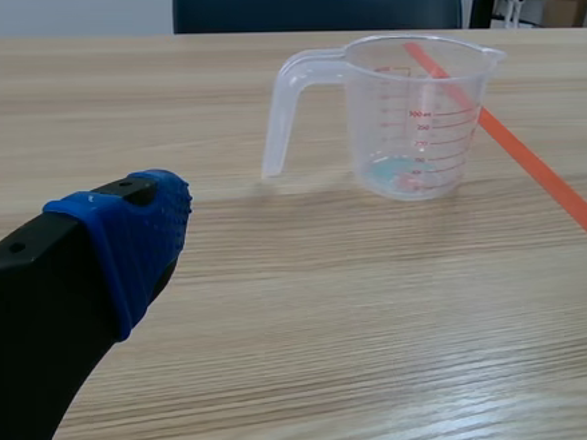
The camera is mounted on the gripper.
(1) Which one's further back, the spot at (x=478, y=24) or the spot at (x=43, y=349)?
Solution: the spot at (x=478, y=24)
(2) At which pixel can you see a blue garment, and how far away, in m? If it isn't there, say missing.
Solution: missing
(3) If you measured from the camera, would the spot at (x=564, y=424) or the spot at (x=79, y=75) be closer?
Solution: the spot at (x=564, y=424)
